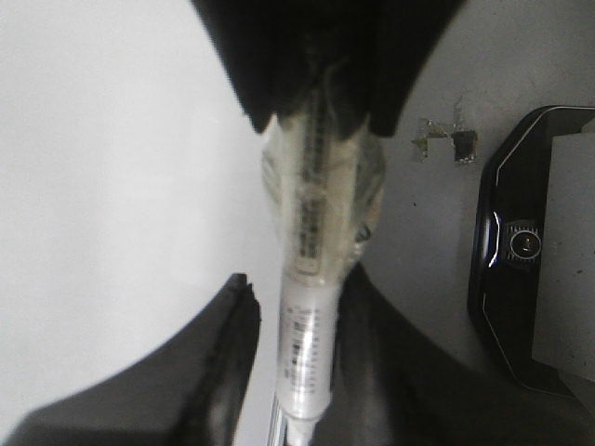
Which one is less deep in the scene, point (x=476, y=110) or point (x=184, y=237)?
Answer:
point (x=184, y=237)
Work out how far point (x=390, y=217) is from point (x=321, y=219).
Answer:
98.2 cm
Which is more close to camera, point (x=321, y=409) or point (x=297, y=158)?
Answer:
point (x=297, y=158)
